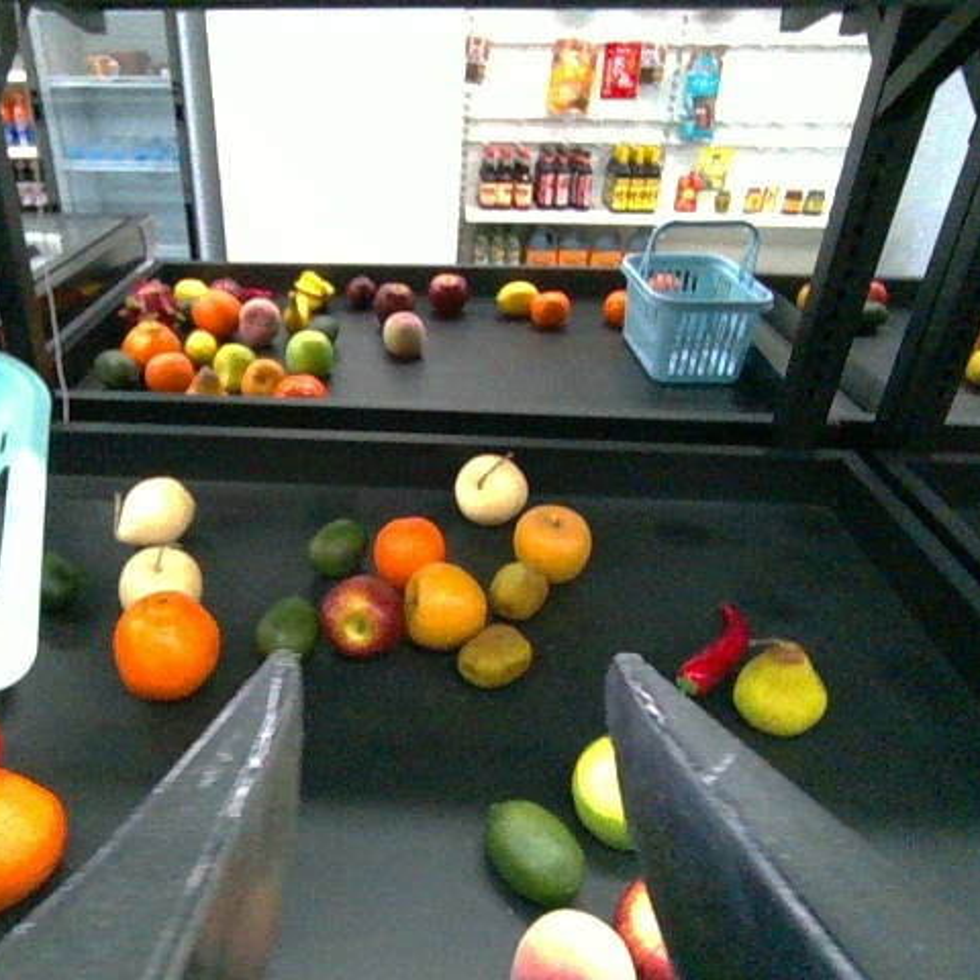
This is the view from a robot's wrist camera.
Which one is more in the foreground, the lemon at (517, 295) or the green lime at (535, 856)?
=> The green lime is closer.
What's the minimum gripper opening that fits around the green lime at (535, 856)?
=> Just about 5.6cm.
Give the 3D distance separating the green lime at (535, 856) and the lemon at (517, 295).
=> ~116.7cm
